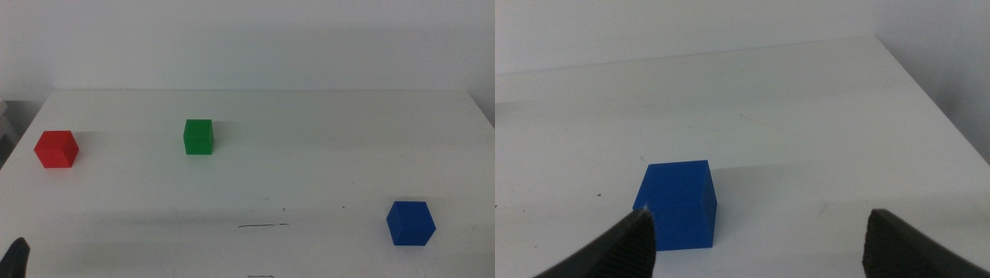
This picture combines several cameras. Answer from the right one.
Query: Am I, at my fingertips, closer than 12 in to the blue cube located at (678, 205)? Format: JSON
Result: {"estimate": true}
